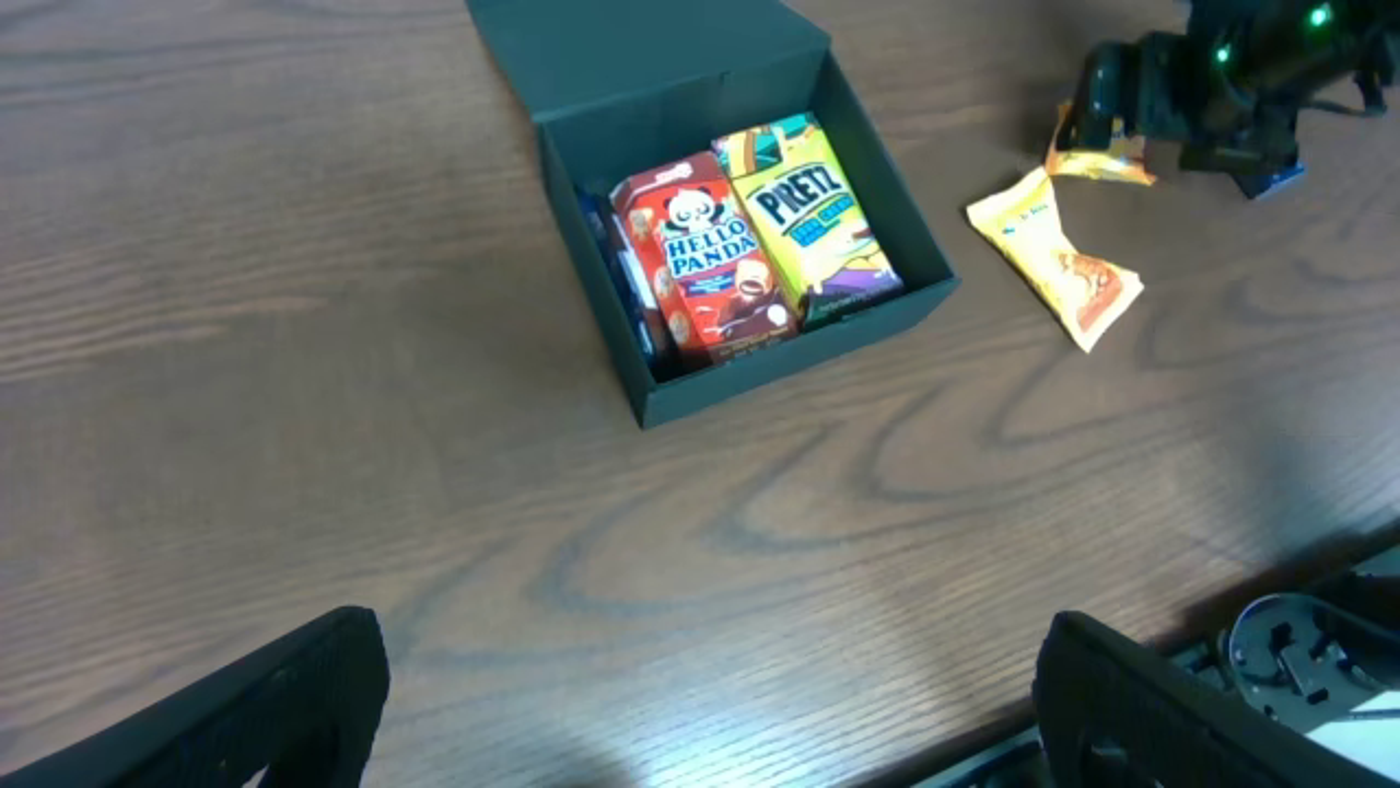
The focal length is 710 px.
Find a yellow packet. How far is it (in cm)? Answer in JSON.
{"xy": [1086, 287], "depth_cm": 49.7}
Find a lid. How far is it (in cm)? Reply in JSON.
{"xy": [596, 51], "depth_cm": 45.3}
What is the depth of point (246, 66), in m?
0.492
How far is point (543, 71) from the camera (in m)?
0.443
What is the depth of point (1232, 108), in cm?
39.3
